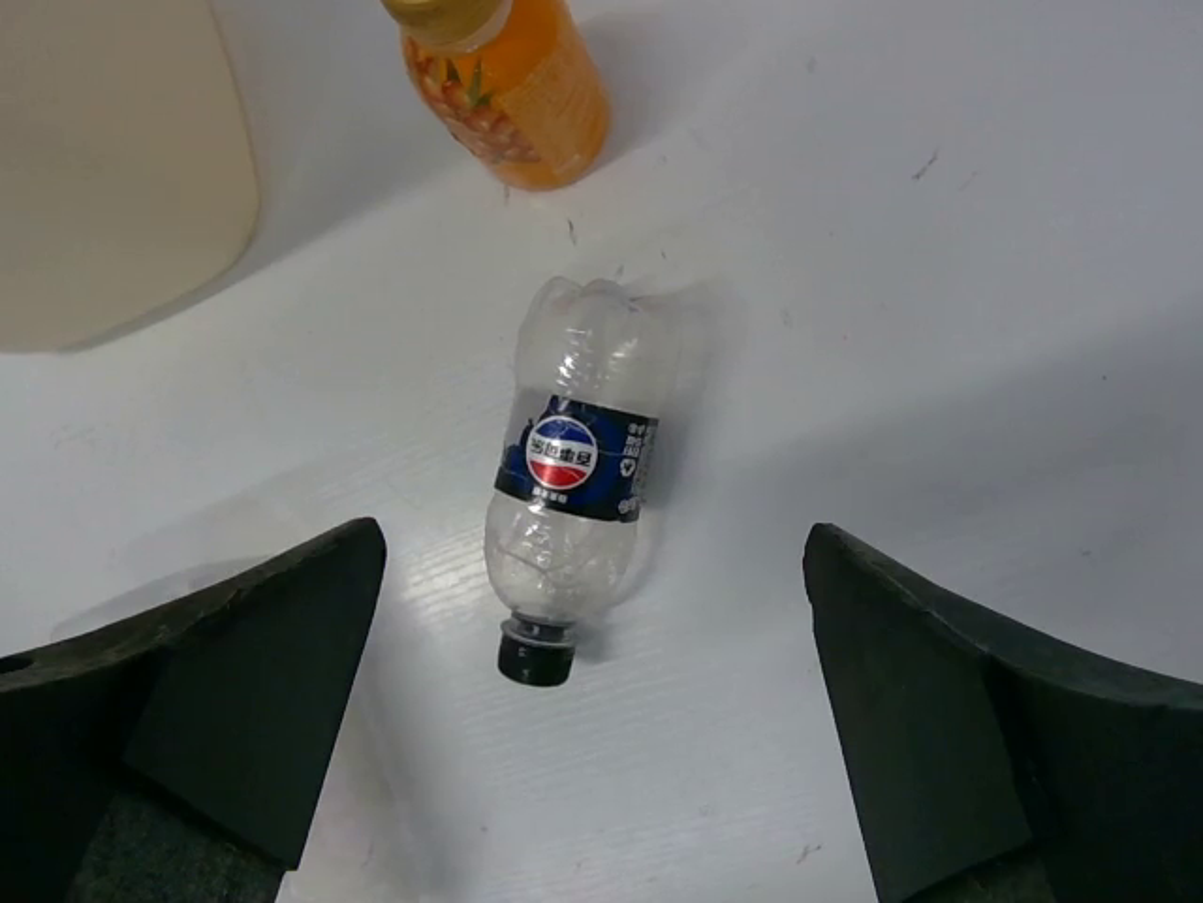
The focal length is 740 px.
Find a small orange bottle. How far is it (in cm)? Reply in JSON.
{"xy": [508, 76], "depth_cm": 24.6}
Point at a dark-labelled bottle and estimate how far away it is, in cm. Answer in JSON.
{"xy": [574, 471], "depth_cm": 26.7}
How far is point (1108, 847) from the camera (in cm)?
6.1
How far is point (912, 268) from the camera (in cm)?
29.3
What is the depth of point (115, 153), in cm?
27.5
